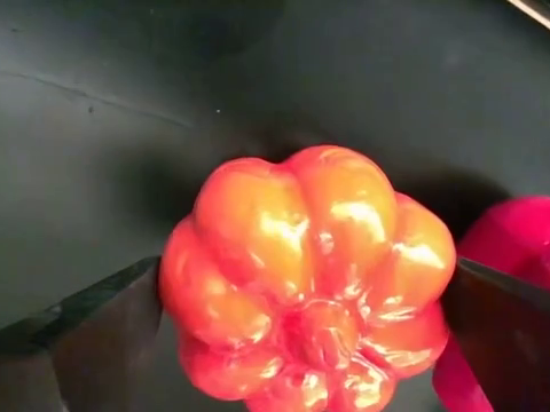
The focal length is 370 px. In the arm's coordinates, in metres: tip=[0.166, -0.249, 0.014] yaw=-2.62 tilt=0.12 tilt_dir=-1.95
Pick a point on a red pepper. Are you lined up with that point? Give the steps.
Red pepper: pixel (308, 256)
Going straight down, the gripper lands at: (306, 270)
Offset right in the picture ≈ -0.005 m
Offset up in the picture ≈ 0.016 m
Picture right, in the arm's axes = (cos(yaw), sin(yaw)) = (cos(-2.62), sin(-2.62)) = (-0.867, -0.498)
Picture up, in the arm's axes = (-sin(yaw), cos(yaw)) = (0.498, -0.867)
Move = offset right × picture right + offset up × picture up = -0.005 × (-0.867, -0.498) + 0.016 × (0.498, -0.867) = (0.012, -0.011) m
New position = tip + move = (0.166, -0.249) + (0.012, -0.011) = (0.178, -0.260) m
Length of the move = √(0.012² + (-0.011)²) = 0.016 m
Lined up (within 0.02 m)? 0.016 < 0.02, so yes
